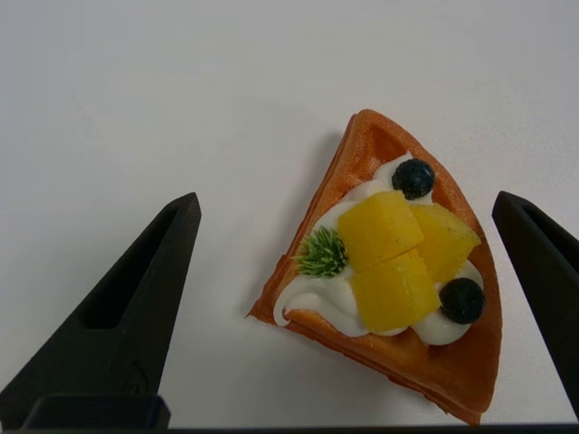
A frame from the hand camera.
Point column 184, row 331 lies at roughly six inches from the camera.
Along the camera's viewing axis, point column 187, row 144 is seven inches out.
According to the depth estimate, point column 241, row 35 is seven inches from the camera.
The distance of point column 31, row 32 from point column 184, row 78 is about three inches.
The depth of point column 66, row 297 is seven inches.
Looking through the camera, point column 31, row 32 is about eight inches away.
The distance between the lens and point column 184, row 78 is seven inches.
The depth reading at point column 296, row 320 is five inches.
